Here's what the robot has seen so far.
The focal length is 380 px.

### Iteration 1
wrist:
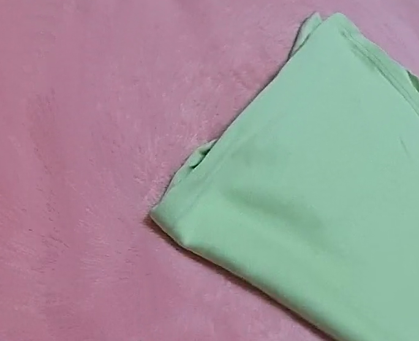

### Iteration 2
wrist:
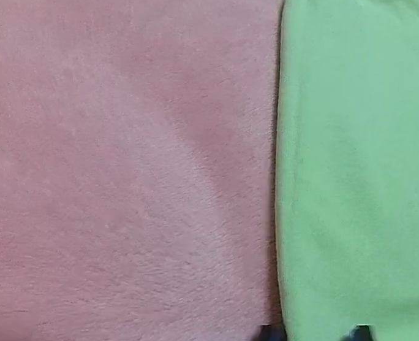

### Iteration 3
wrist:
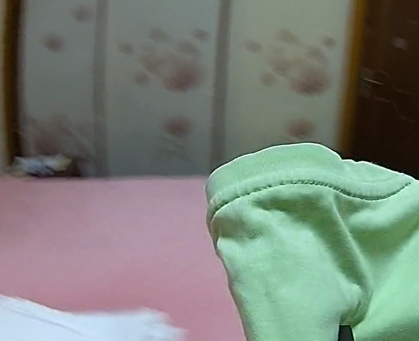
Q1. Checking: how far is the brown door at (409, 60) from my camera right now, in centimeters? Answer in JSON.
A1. {"answer_cm": 252.0}

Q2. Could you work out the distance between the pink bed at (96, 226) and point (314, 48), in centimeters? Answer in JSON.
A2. {"answer_cm": 150.9}

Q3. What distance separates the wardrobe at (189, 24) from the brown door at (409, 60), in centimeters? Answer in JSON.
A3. {"answer_cm": 169.5}

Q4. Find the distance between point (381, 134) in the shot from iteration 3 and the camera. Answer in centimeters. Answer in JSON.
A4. {"answer_cm": 268.5}

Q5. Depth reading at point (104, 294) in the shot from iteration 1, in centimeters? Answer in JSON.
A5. {"answer_cm": 11.4}

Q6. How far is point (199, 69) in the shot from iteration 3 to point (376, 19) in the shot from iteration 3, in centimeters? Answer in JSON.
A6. {"answer_cm": 143.3}

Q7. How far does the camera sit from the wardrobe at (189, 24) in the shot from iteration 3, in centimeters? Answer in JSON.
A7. {"answer_cm": 199.5}

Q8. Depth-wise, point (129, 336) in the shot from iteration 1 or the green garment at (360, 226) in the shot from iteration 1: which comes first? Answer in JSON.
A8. {"answer": "point (129, 336) in the shot from iteration 1"}

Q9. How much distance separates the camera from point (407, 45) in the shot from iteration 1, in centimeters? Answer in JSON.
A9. {"answer_cm": 42.8}

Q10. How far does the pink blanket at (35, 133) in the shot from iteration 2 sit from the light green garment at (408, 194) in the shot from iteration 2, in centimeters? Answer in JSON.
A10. {"answer_cm": 15.4}

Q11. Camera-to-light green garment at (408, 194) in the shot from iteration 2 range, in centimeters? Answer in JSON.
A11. {"answer_cm": 15.0}

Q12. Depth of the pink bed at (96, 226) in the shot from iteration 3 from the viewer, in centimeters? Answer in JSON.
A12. {"answer_cm": 115.2}

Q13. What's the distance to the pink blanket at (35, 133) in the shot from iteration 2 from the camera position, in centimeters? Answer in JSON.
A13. {"answer_cm": 12.4}

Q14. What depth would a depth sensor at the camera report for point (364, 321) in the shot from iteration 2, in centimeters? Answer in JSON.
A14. {"answer_cm": 11.5}

